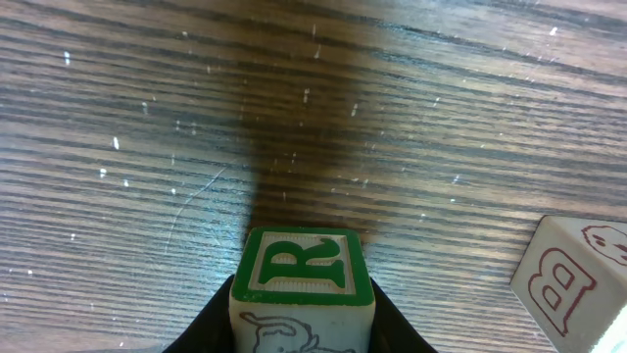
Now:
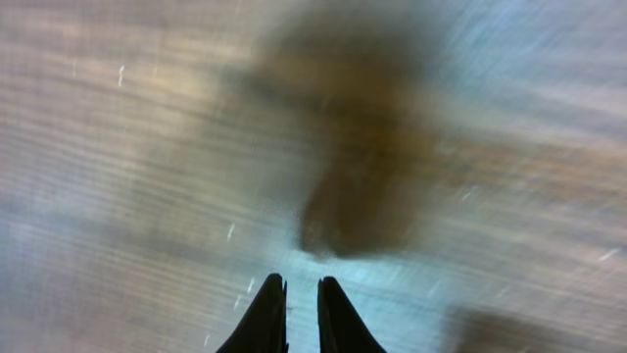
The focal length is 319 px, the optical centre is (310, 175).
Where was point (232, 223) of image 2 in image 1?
[68, 54]
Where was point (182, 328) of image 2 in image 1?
[36, 231]
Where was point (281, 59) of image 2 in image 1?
out of view
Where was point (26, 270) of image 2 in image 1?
out of view
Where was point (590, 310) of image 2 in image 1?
[521, 117]
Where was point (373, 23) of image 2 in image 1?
out of view
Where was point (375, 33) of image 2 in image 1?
out of view
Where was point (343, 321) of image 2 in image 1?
on the gripper
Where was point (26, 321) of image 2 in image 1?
out of view
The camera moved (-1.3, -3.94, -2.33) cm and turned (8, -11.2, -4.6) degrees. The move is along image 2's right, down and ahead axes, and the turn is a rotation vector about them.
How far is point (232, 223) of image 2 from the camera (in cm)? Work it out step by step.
In image 1: (68, 54)
Lens distortion: small
Corrected for the turn = (68, 54) rotated by (-8, 11.2, 4.6) degrees = (169, 99)
Shift in y = 99 − 223 = -124 px
Pixels from centre = 99 − 175 = -76 px
Depth = (focal length × move down − pixels from centre × move ahead) ÷ shift = (319 × (-3.94) − (-76) × (-2.33)) ÷ (-124) = (-1256.86 − 177.08) ÷ (-124) = -1433.94 ÷ (-124) = 11.6 cm
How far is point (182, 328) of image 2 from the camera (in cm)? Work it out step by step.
In image 1: (36, 231)
Lens distortion: small
Corrected for the turn = (36, 231) rotated by (-8, 11.2, 4.6) degrees = (120, 250)
Shift in y = 250 − 328 = -78 px
Pixels from centre = 250 − 175 = 75 px
Depth = (focal length × move down − pixels from centre × move ahead) ÷ shift = (319 × (-3.94) − 75 × (-2.33)) ÷ (-78) = (-1256.86 − (-174.75)) ÷ (-78) = -1082.11 ÷ (-78) = 13.9 cm
